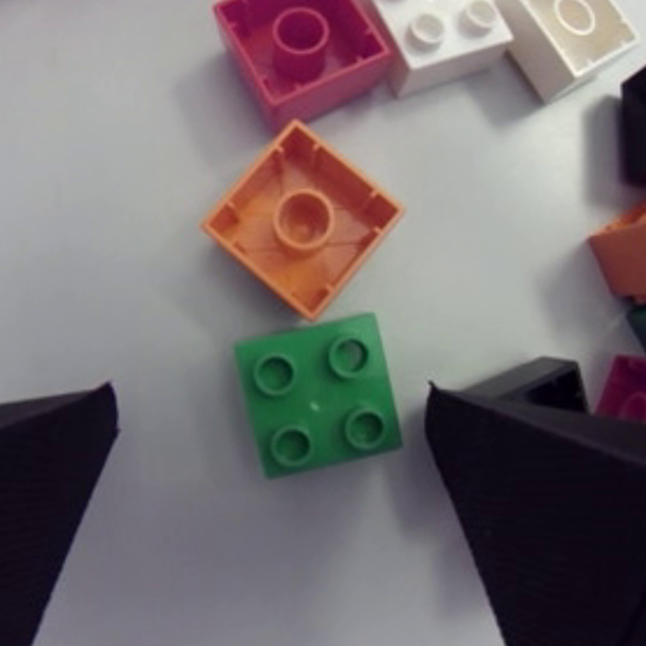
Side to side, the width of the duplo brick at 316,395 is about 31 millimetres.
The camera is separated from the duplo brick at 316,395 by 111 millimetres.
